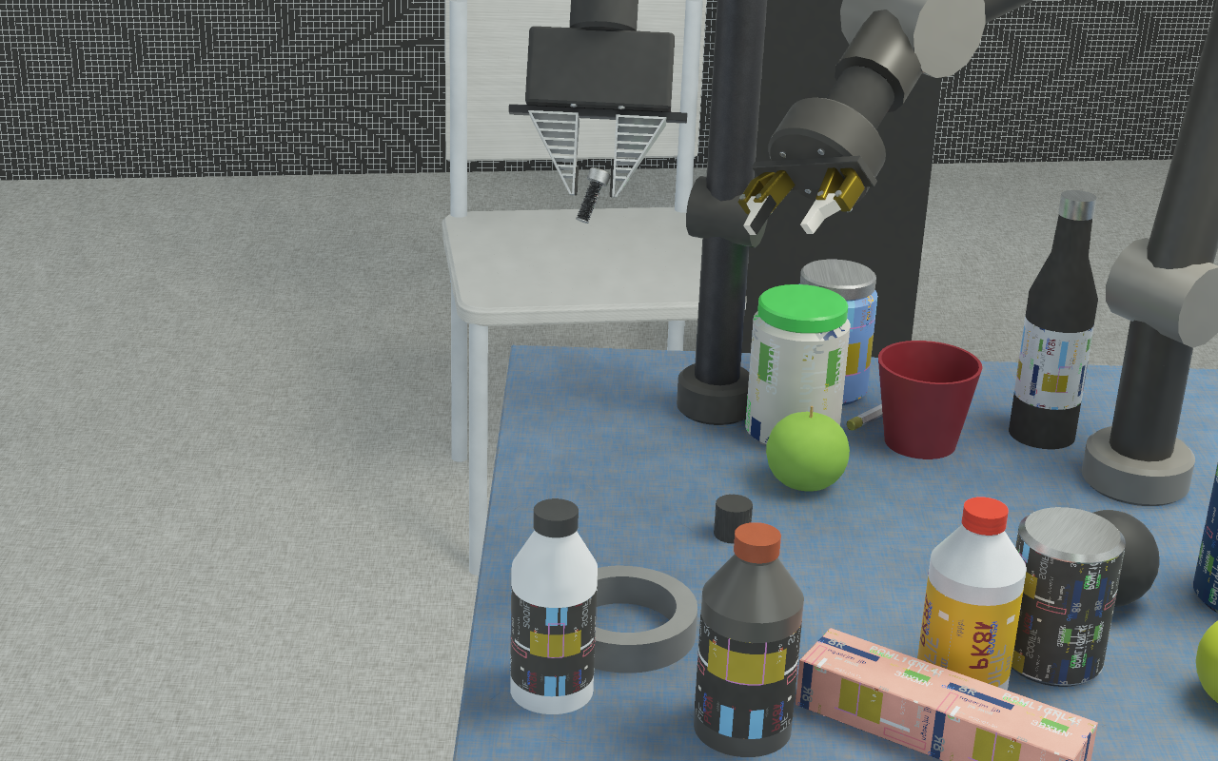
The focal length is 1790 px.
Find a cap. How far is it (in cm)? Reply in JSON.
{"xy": [731, 516], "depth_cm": 143.5}
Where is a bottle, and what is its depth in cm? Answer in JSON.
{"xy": [553, 614], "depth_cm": 119.5}
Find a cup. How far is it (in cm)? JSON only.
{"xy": [925, 405], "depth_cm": 155.6}
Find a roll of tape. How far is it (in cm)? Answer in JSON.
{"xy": [650, 642], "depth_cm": 127.1}
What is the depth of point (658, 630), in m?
1.28
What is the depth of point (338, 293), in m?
3.83
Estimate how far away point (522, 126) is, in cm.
293.2
